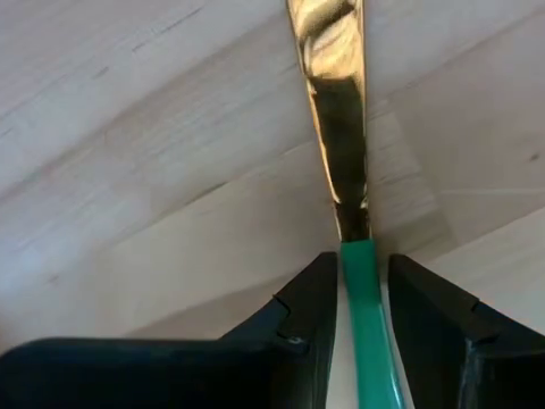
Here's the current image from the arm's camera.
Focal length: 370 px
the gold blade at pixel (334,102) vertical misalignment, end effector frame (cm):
up by 4.9
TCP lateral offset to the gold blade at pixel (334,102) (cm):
left by 0.6
